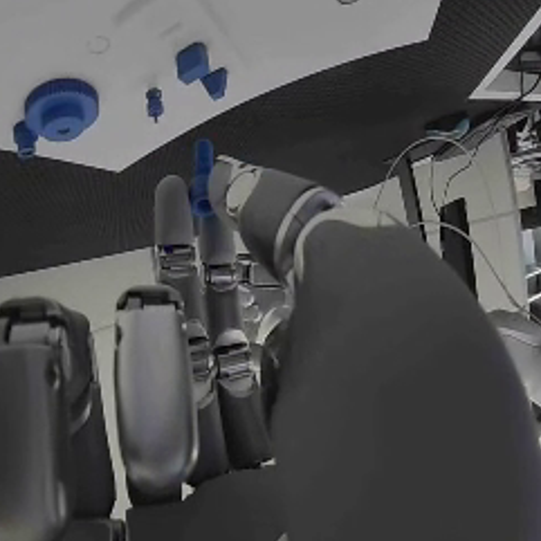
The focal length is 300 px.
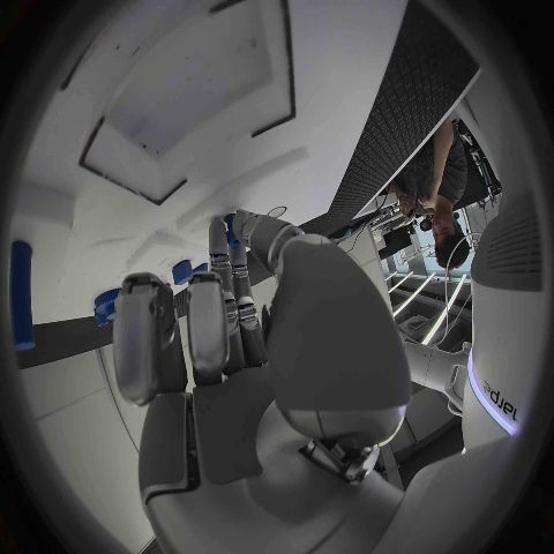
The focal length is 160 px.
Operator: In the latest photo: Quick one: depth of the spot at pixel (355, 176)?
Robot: 17.2 cm.
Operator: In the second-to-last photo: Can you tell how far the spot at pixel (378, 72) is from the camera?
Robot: 32.4 cm.
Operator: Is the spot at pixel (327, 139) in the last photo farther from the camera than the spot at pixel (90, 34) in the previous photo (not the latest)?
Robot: No.
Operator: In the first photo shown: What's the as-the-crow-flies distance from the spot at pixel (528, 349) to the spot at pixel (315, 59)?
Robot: 41.2 cm.
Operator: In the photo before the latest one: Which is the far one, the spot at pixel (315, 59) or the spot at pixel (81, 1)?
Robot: The spot at pixel (315, 59).
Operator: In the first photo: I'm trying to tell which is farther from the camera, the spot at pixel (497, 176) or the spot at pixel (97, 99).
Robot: The spot at pixel (497, 176).
